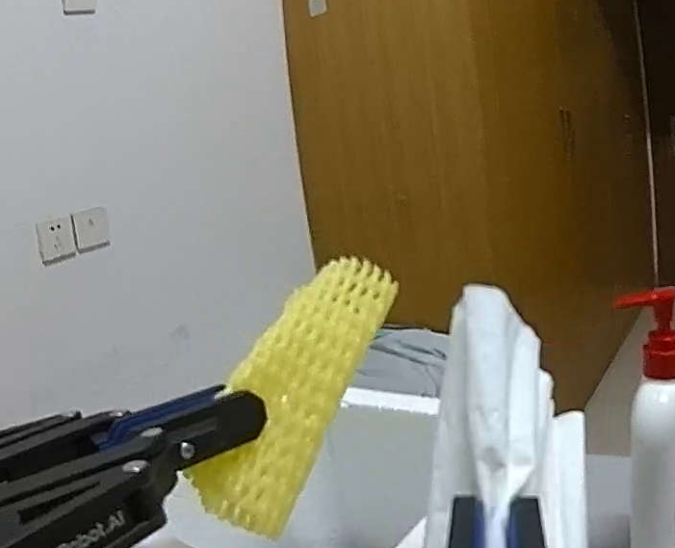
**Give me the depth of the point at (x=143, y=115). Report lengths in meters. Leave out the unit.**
1.32

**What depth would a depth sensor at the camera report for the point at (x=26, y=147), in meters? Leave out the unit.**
1.10

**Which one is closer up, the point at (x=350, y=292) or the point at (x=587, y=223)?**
point at (x=350, y=292)

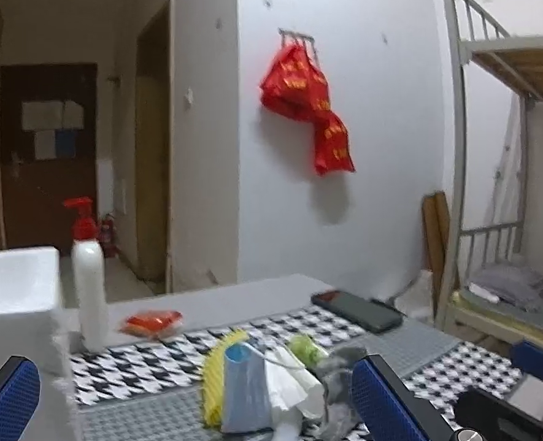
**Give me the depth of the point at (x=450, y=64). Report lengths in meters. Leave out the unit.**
2.26

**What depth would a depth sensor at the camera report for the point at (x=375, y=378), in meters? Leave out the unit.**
0.10

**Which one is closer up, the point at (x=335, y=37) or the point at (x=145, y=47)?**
point at (x=335, y=37)

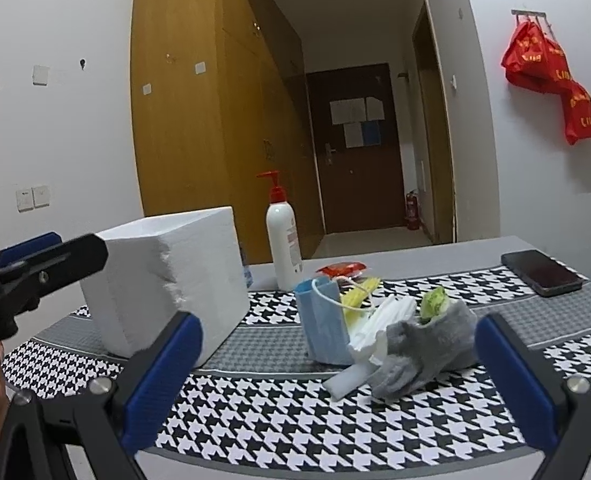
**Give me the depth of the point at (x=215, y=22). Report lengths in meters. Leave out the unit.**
1.43

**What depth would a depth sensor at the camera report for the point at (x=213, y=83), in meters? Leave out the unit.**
1.51

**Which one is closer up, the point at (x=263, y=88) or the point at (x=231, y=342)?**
point at (x=231, y=342)

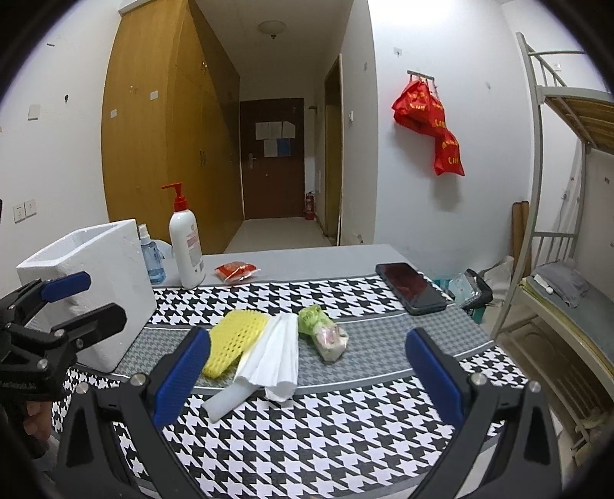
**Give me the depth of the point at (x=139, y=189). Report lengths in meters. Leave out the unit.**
1.22

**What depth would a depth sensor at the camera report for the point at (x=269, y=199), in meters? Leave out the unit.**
3.81

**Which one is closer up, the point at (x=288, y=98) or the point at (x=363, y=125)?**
point at (x=363, y=125)

